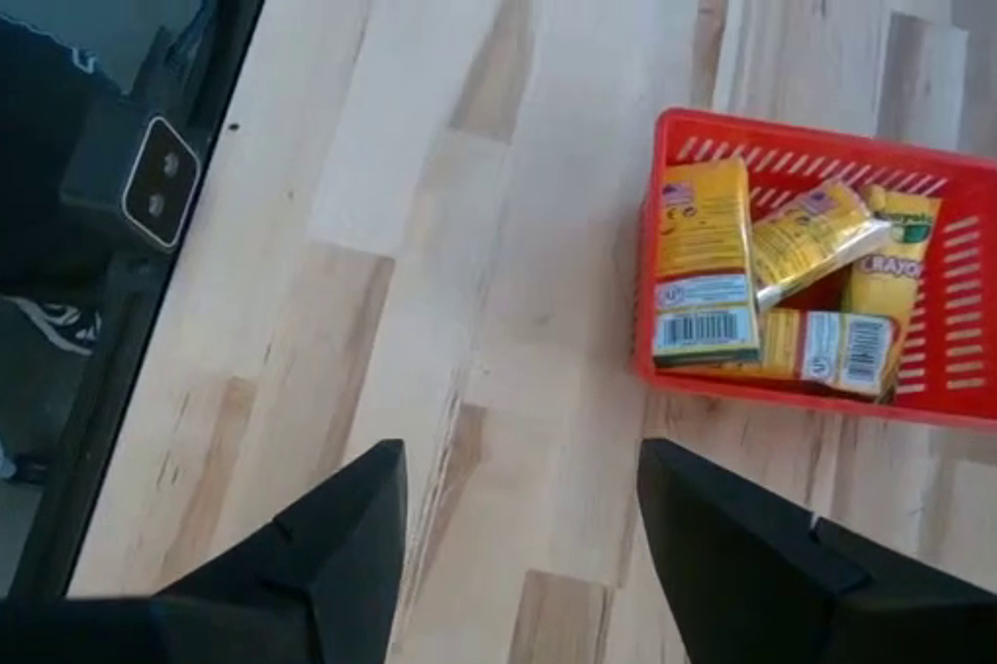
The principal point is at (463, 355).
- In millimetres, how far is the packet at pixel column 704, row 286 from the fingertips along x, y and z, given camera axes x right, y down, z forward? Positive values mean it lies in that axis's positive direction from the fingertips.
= (75, -43, 128)
